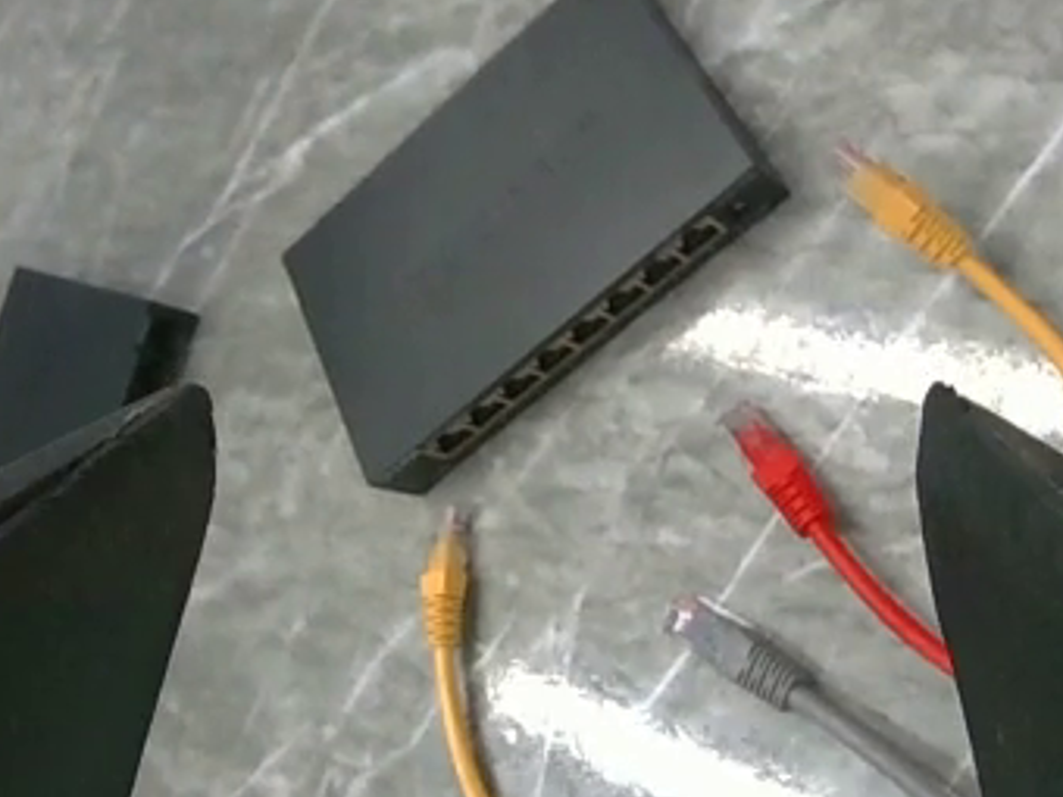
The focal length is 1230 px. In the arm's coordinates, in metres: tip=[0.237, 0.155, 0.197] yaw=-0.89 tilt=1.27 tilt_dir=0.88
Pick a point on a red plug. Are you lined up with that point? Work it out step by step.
Red plug: at (773, 467)
Where the gripper would land if it went straight down: (1022, 562)
Error right in the image ≈ -0.059 m
Error up in the image ≈ 0.027 m
Image right, in the arm's axes = (cos(yaw), sin(yaw)) = (cos(-0.89), sin(-0.89)) = (0.629, -0.777)
Image up, in the arm's axes = (-sin(yaw), cos(yaw)) = (0.777, 0.629)
Move = error right · image right + error up · image up = -0.059 · (0.629, -0.777) + 0.027 · (0.777, 0.629) = (-0.016, 0.063) m
New position = tip + move = (0.237, 0.155) + (-0.016, 0.063) = (0.221, 0.218) m
Distance to move = √((-0.016)² + 0.063²) = 0.065 m
Lined up (within 0.02 m)? 0.065 ≥ 0.02, so no
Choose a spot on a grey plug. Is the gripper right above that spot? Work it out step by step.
Grey plug: at (733, 645)
Where the gripper would land if it went straight down: (1022, 562)
Error right in the image ≈ -0.075 m
Error up in the image ≈ -0.018 m
Image right, in the arm's axes = (cos(yaw), sin(yaw)) = (cos(-0.89), sin(-0.89)) = (0.629, -0.777)
Image up, in the arm's axes = (-sin(yaw), cos(yaw)) = (0.777, 0.629)
Move = error right · image right + error up · image up = -0.075 · (0.629, -0.777) + (-0.018) · (0.777, 0.629) = (-0.061, 0.047) m
New position = tip + move = (0.237, 0.155) + (-0.061, 0.047) = (0.176, 0.202) m
Distance to move = √((-0.061)² + 0.047²) = 0.077 m
Lined up (within 0.02 m)? 0.077 ≥ 0.02, so no
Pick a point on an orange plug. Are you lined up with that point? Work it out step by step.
Orange plug: at (448, 592)
Where the gripper would land if it went straight down: (1022, 562)
Error right in the image ≈ -0.170 m
Error up in the image ≈ 0.000 m
Image right, in the arm's axes = (cos(yaw), sin(yaw)) = (cos(-0.89), sin(-0.89)) = (0.629, -0.777)
Image up, in the arm's axes = (-sin(yaw), cos(yaw)) = (0.777, 0.629)
Move = error right · image right + error up · image up = -0.170 · (0.629, -0.777) + 0.000 · (0.777, 0.629) = (-0.107, 0.132) m
New position = tip + move = (0.237, 0.155) + (-0.107, 0.132) = (0.130, 0.287) m
Distance to move = √((-0.107)² + 0.132²) = 0.170 m
Lined up (within 0.02 m)? 0.170 ≥ 0.02, so no
